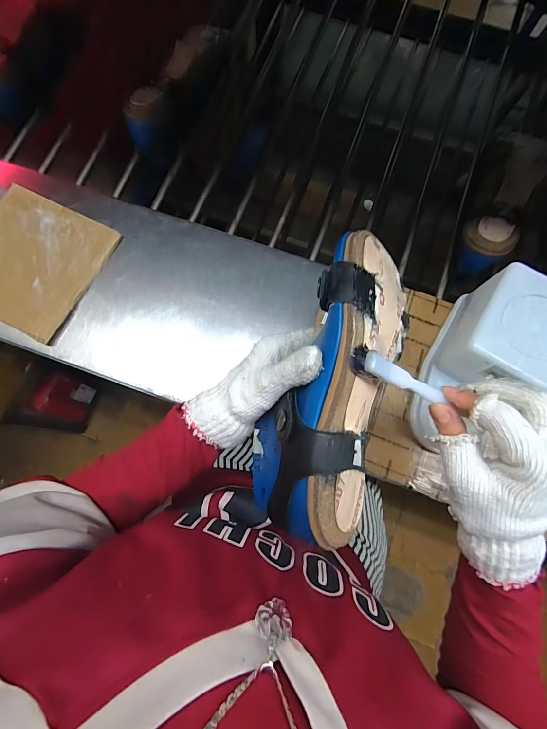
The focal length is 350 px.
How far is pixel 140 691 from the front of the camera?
0.139 metres

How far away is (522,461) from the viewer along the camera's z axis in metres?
0.219

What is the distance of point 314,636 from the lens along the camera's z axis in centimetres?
19.4

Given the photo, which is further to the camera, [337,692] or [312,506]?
[312,506]

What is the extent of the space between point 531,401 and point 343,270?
0.499ft

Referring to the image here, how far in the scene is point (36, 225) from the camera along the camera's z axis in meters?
0.468

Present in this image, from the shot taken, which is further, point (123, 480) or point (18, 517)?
point (123, 480)

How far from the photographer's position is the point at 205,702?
14.2 cm

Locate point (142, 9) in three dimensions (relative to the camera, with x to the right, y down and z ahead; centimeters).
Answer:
(-24.7, -66.9, 65.5)

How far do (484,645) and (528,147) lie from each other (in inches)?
23.24

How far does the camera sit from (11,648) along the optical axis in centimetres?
13.8

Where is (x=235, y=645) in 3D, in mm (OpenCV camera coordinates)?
(-19, 138, 171)

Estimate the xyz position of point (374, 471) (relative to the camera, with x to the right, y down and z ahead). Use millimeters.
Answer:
(116, 123, 398)

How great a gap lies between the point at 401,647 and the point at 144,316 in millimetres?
415

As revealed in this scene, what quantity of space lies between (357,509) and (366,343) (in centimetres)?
12.1

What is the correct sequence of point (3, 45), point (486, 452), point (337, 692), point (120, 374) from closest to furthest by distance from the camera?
1. point (337, 692)
2. point (486, 452)
3. point (120, 374)
4. point (3, 45)

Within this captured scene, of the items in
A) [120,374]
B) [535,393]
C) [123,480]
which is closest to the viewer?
[535,393]

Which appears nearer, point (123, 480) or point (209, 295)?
point (123, 480)

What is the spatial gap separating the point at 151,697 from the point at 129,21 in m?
0.949

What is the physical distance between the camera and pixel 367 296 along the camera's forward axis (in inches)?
9.55

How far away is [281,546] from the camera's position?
0.270m

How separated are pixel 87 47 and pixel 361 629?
0.911 meters

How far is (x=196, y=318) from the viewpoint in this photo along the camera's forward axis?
444 mm
